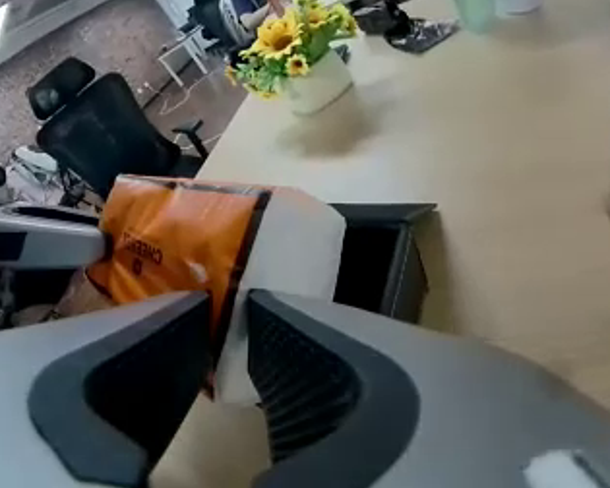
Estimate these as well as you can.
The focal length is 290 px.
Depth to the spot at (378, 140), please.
37.2 centimetres

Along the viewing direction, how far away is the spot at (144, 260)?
13.4 centimetres

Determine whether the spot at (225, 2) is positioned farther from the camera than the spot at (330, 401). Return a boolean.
true

